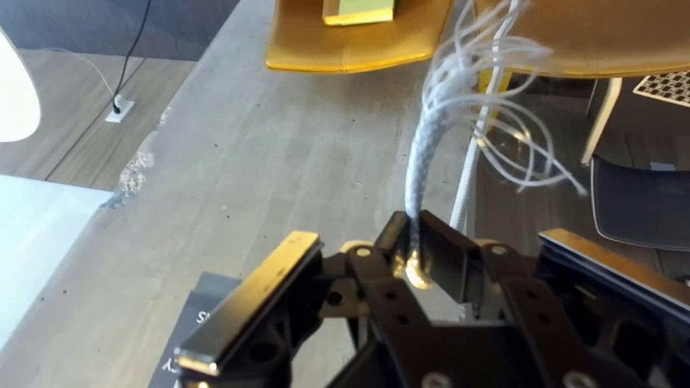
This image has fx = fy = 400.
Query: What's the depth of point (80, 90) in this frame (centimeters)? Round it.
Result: 200
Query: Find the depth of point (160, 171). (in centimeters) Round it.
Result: 84
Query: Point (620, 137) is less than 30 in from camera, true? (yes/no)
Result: no
